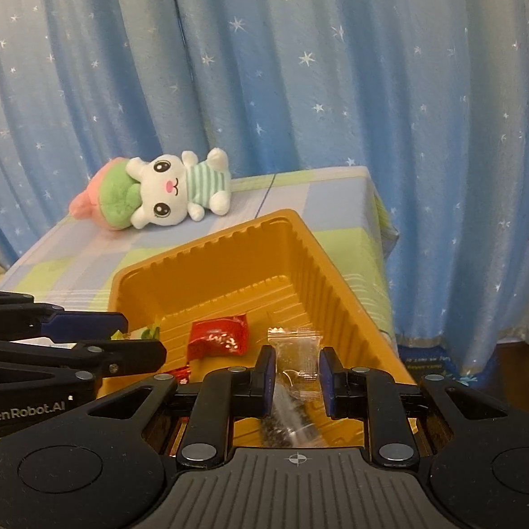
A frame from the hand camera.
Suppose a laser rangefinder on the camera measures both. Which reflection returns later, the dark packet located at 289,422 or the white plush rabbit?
The white plush rabbit.
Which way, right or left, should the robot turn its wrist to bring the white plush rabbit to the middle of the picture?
Left.
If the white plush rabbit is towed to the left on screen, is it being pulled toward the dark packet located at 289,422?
No.
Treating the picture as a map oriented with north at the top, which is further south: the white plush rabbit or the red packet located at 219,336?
The red packet.
